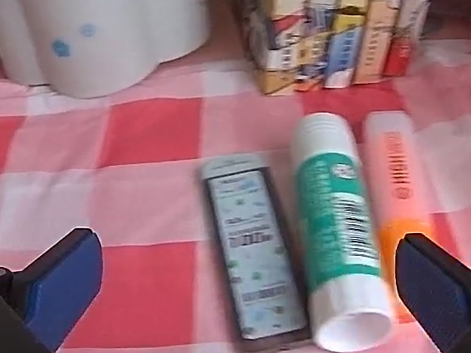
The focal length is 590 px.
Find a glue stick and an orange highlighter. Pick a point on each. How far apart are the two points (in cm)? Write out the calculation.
Glue stick: at (337, 222), depth ≈ 22.1 cm
Orange highlighter: at (401, 198), depth ≈ 24.8 cm
Gap across the image ≈ 3.2 cm
Depth gap = 24.8 − 22.1 = 2.7 cm
Distance = √(gap across the image² + depth gap²) = √(3.2² + 2.7²) = 4.2 cm
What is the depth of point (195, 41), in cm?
37.7
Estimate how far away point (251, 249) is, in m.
0.24
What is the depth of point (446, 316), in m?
0.10
